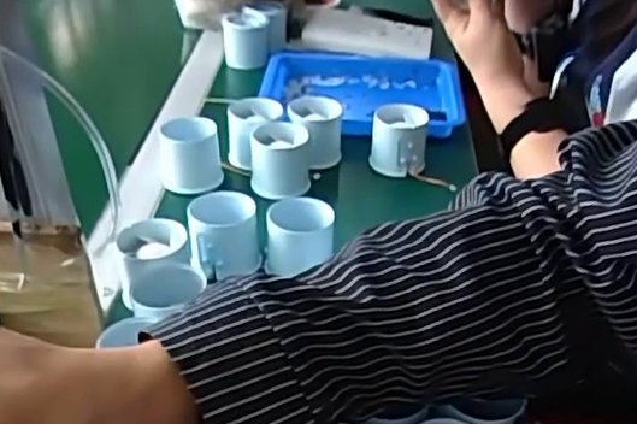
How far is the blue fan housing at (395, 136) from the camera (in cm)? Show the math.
Edges: (398, 103), (398, 178)
Physical size ≈ 7.3 cm
Apparent size = 178 - 103 = 75 px
Focal length ≈ 730 px
Depth = focal length · physical size / apparent size = 730 · 7.3 / 75 = 71.1 cm
